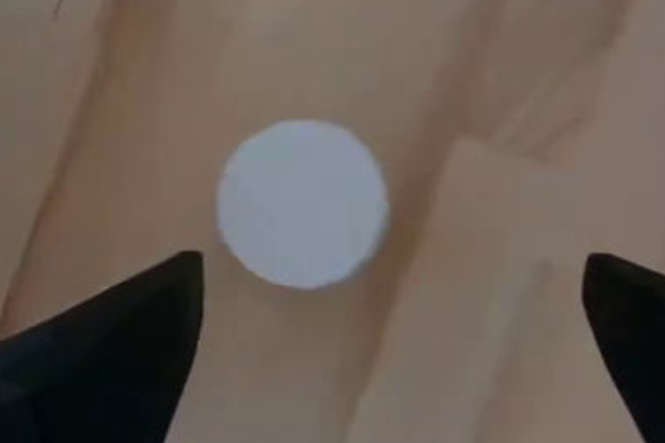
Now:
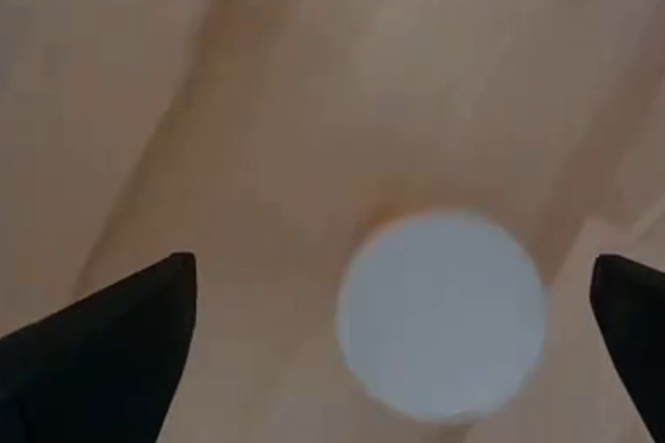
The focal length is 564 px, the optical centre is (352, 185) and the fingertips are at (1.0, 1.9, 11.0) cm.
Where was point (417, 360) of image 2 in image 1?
[288, 238]
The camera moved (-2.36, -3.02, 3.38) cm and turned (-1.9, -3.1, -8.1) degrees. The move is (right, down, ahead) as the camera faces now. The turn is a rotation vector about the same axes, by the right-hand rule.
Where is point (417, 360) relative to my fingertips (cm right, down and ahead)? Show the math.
Same point in image 1: (288, 238)
Lens distortion: small
Without the rotation = (288, 238) rotated by (1.9, 3.1, 8.1) degrees = (313, 212)
Shift in y = 212 − 360 = -148 px
Pixels from centre = 212 − 185 = 27 px
Depth = (focal length × move down − pixels from centre × move ahead) / shift = (564 × (-3.02) − 27 × 3.38) / (-148) = (-1703.28 − 91.26) / (-148) = -1794.54 / (-148) = 12.1 cm
Right of the camera = (x − centre x) × depth / focal length = (417 − 352) × 12.1 / 564 = 1.4 cm
Down from the camera = (y − centre y) × depth / focal length = (360 − 185) × 12.1 / 564 = 3.8 cm
From the fingertips = (right, down, depth) − fingertips = (1.4, 3.8, 12.1) − (1.0, 1.9, 11.0) = (0.4, 1.9, 1.1) cm
Between the fingers? no
